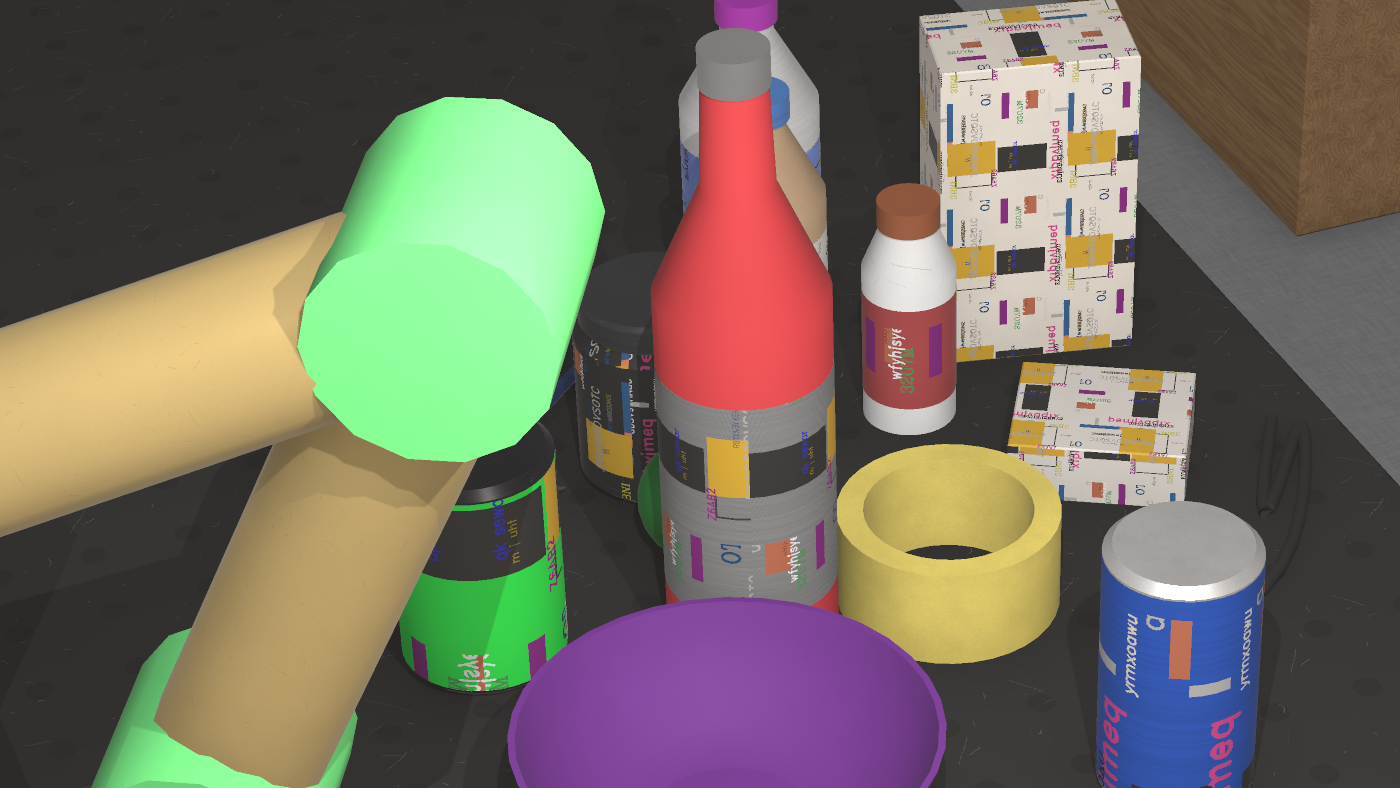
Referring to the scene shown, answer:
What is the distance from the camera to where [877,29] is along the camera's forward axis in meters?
2.15

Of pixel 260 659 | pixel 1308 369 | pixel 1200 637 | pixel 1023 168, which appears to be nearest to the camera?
pixel 260 659

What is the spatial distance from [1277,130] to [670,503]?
155.8cm

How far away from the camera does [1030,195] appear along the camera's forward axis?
181.8 centimetres

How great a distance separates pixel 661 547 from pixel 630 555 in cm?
2.3

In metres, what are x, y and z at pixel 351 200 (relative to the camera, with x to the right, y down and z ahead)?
(-0.112, -0.062, 1.219)

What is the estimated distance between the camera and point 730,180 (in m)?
1.54

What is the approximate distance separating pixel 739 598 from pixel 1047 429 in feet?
0.70

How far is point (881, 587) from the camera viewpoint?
1661 mm

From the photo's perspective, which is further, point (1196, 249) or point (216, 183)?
point (1196, 249)

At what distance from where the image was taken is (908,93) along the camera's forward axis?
2089mm

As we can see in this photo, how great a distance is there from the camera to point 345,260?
1.17m

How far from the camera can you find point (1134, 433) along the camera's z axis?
1759 millimetres

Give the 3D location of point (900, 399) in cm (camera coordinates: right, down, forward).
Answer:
(9.5, 0.3, 180.7)

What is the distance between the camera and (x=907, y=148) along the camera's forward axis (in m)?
2.04

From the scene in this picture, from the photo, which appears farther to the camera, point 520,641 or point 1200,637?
point 520,641

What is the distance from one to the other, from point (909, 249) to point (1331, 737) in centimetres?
31.1
